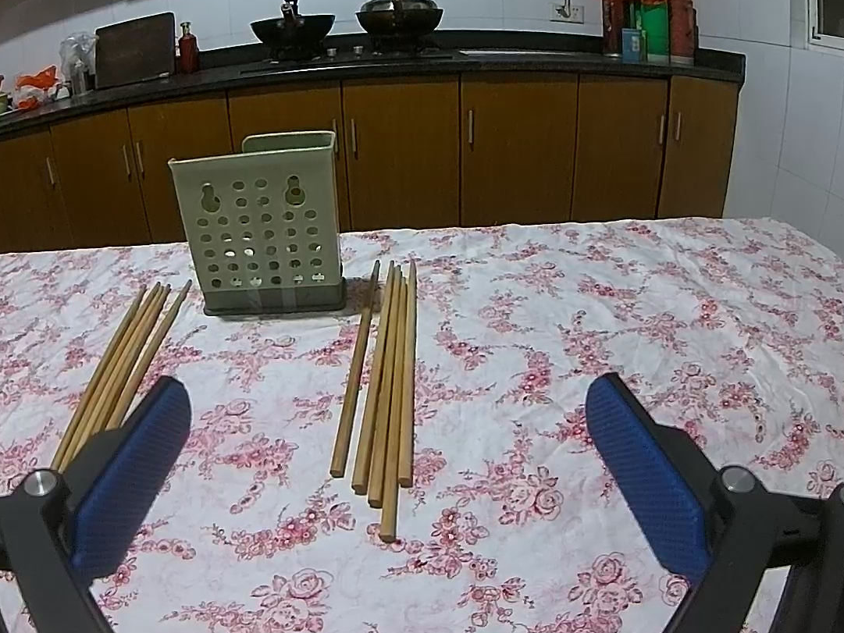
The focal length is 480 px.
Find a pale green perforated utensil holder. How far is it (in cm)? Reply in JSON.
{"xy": [266, 228], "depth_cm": 37.8}
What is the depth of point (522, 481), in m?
0.236
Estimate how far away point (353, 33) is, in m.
1.889
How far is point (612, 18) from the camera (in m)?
1.765
